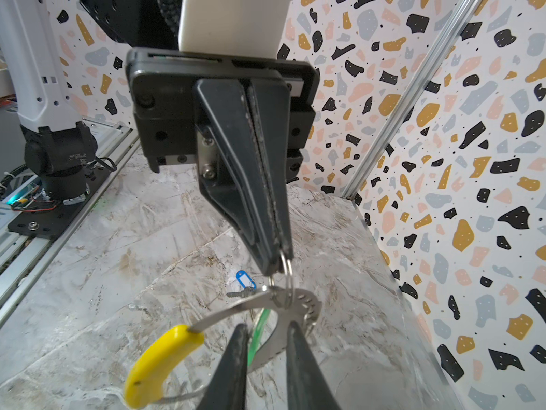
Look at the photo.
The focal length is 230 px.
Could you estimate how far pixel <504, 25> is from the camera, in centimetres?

Approx. 50.5 cm.

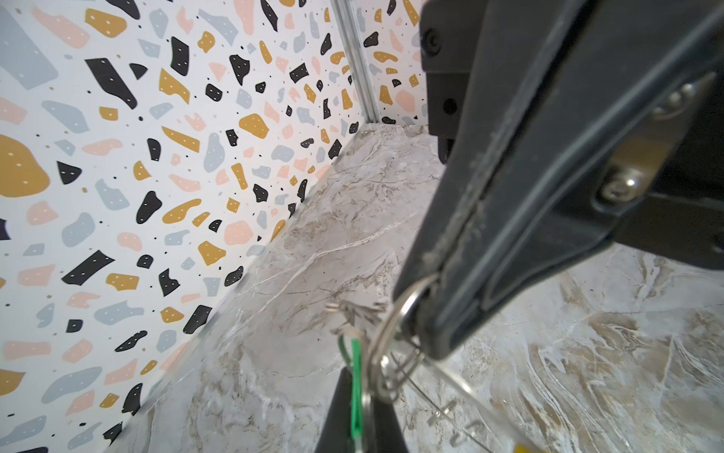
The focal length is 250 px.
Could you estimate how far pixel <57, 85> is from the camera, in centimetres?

Approx. 30.4 cm.

